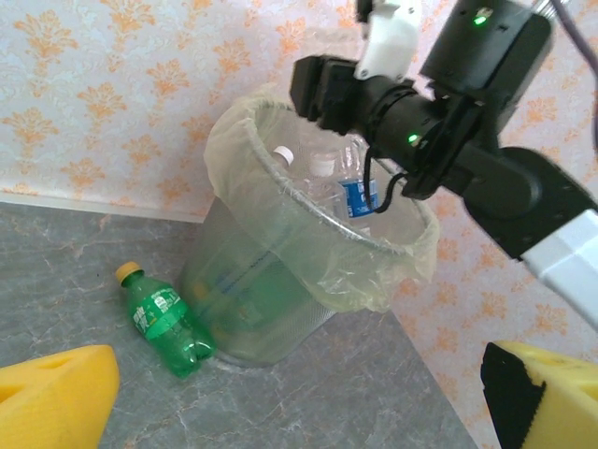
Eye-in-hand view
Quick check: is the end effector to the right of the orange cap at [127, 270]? yes
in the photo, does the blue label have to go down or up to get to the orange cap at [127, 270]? down
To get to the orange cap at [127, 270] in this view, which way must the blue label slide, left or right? left
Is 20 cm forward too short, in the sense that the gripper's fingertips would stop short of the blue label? yes
